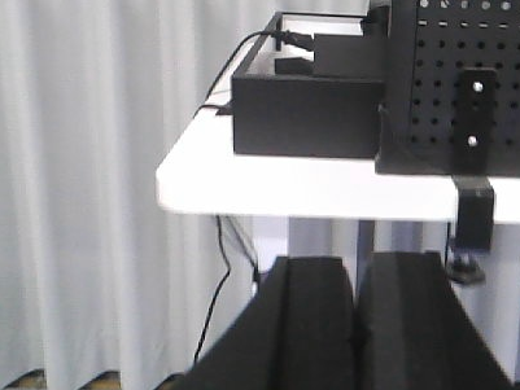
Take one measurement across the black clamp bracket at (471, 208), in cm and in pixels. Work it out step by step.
Actual size: about 17.8 cm
Opposite edges: (468, 284), (478, 69)
Size in the image = sqrt((478 - 468)^2 + (284 - 69)^2) = 215 px
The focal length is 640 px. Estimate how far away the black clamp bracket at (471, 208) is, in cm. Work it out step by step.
Depth = focal length * actual size / size in the image = 640 * 17.8 / 215 = 53.0 cm
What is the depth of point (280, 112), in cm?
54.5
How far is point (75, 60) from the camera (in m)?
1.241
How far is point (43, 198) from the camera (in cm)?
128.1
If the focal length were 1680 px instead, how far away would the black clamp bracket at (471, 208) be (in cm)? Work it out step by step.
Depth = focal length * actual size / size in the image = 1680 * 17.8 / 215 = 139.1 cm
